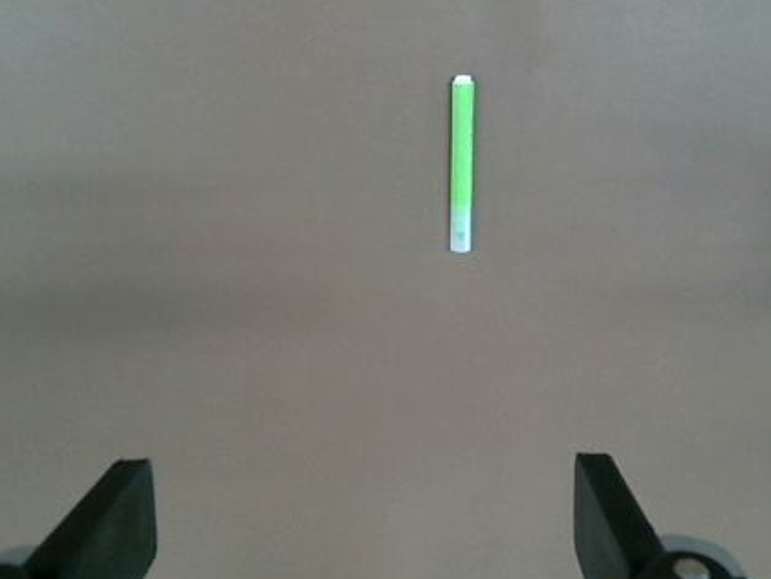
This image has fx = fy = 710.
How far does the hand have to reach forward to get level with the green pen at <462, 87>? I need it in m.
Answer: It's 0.366 m.
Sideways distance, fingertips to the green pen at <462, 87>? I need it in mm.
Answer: About 46 mm right.
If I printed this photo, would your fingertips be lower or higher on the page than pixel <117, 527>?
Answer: The fingertips are higher in the photo.
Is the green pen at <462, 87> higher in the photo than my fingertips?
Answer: Yes.
